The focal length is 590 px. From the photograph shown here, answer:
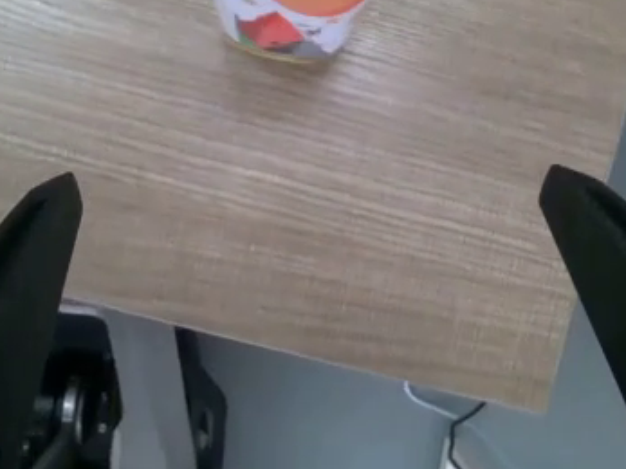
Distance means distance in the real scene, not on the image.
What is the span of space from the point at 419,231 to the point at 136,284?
0.473 ft

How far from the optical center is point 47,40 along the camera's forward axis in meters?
0.281

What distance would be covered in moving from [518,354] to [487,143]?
107 mm

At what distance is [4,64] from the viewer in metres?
0.279

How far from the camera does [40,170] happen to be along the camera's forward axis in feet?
0.903

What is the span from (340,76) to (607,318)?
21.8 cm

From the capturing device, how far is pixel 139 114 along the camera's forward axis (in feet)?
0.944

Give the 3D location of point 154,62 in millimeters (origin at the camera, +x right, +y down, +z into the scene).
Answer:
(-81, -87, 288)

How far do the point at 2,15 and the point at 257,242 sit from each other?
172 mm

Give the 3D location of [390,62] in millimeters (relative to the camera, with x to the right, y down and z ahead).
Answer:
(39, -88, 301)

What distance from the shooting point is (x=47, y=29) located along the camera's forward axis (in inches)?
11.06

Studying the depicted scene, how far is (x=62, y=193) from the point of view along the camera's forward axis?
110mm

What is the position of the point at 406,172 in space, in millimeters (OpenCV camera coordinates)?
(46, -32, 302)

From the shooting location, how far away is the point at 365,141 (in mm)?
300

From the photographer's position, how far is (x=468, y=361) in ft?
0.981

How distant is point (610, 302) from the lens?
10.4 centimetres

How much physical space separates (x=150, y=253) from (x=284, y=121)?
0.309 ft

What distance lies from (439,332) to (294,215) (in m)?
0.092
